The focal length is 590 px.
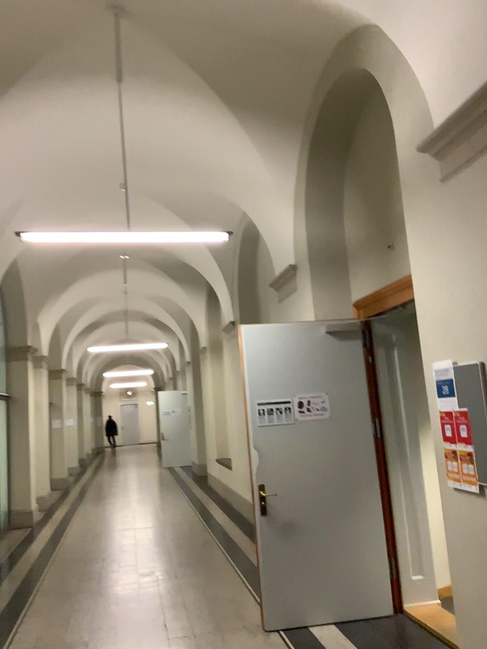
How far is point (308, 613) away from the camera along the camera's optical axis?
4518mm

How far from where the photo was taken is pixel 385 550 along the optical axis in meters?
4.67

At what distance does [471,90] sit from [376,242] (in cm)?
196

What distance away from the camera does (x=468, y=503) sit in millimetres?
3045

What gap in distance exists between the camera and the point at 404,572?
4743 millimetres

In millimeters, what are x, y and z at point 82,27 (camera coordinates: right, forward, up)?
(-1268, 4538, 2335)

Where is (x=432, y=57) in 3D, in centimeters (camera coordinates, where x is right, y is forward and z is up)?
(97, 300, 137)

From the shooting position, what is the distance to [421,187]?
329cm

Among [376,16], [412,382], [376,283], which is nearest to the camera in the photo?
[376,16]

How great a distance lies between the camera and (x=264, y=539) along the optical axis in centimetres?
455

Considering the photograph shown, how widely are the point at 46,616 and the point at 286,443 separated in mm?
2375

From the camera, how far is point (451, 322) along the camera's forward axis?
121 inches

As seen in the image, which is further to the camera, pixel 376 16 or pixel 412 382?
pixel 412 382

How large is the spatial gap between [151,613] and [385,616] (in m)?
1.82

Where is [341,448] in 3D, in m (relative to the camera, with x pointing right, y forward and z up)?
(0.79, 4.76, -1.00)

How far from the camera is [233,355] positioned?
4.88 meters

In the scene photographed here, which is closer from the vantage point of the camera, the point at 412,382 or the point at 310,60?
the point at 310,60

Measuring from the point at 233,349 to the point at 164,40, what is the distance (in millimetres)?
2624

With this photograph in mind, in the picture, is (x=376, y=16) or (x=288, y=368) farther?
(x=288, y=368)

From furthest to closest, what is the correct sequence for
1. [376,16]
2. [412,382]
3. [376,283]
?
[412,382]
[376,283]
[376,16]

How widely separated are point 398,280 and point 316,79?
75.4 inches

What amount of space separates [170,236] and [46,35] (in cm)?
194

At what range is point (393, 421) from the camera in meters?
4.91
